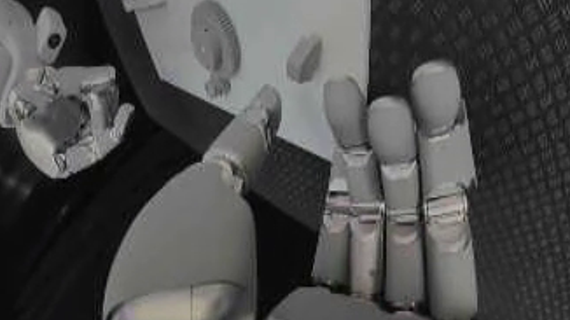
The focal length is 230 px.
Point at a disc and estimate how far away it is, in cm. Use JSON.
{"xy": [214, 44], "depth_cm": 18.0}
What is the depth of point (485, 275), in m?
0.155
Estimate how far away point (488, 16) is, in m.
0.080
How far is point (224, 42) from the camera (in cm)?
17.8
